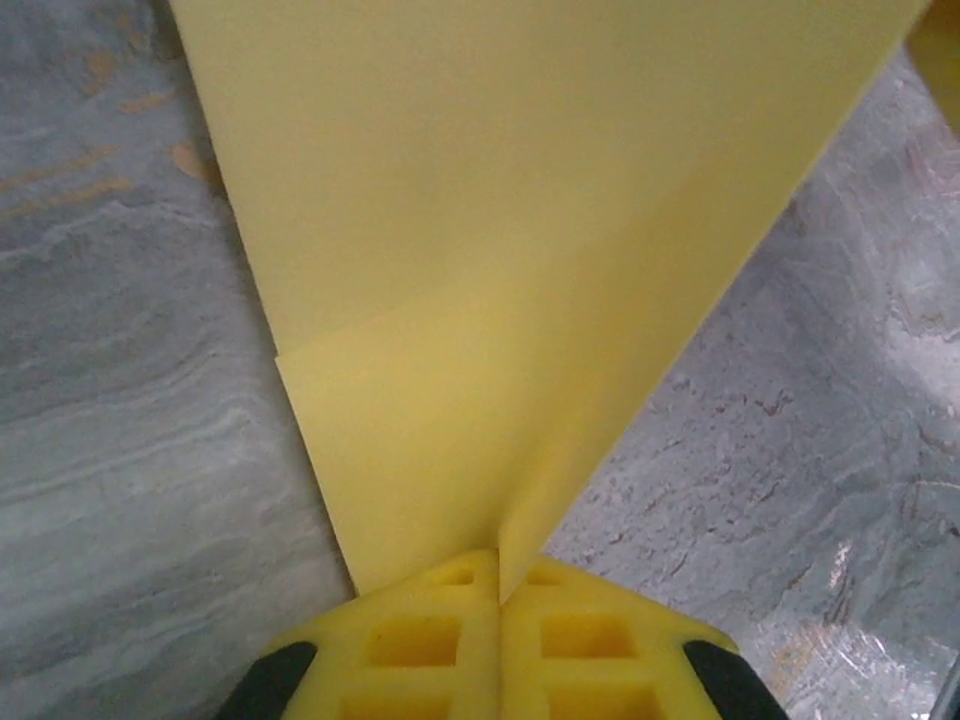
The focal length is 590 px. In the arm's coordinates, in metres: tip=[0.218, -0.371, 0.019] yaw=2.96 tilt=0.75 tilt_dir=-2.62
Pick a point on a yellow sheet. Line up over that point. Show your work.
Yellow sheet: at (498, 201)
Going straight down, the gripper lands at: (483, 575)
Offset right in the image ≈ 0.001 m
Offset up in the image ≈ 0.060 m
Image right, in the arm's axes = (cos(yaw), sin(yaw)) = (cos(2.96), sin(2.96)) = (-0.984, 0.181)
Image up, in the arm's axes = (-sin(yaw), cos(yaw)) = (-0.181, -0.984)
Move = offset right × image right + offset up × image up = 0.001 × (-0.984, 0.181) + 0.060 × (-0.181, -0.984) = (-0.012, -0.059) m
Goal = tip + move = (0.218, -0.371) + (-0.012, -0.059) = (0.206, -0.430) m
Distance to move = √((-0.012)² + (-0.059)²) = 0.060 m
Lined up before moving (within 0.02 m)? 0.060 ≥ 0.02, so no
